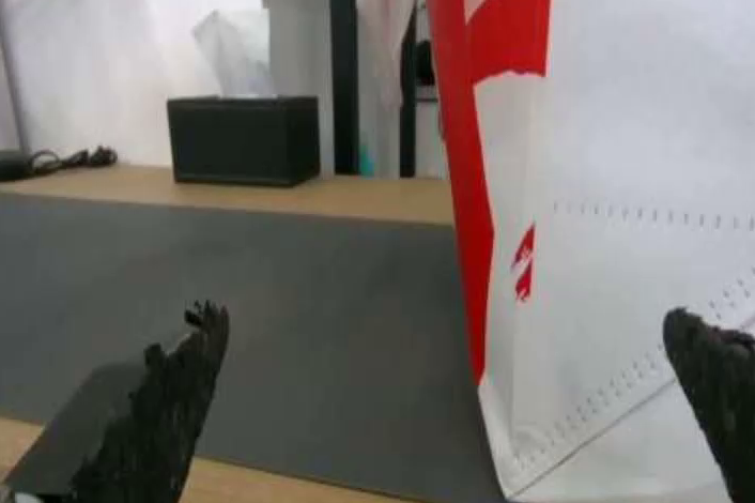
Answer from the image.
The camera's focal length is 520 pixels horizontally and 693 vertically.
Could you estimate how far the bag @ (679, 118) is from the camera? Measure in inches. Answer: 7.5 inches
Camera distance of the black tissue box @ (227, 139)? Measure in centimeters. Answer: 79.0 centimeters
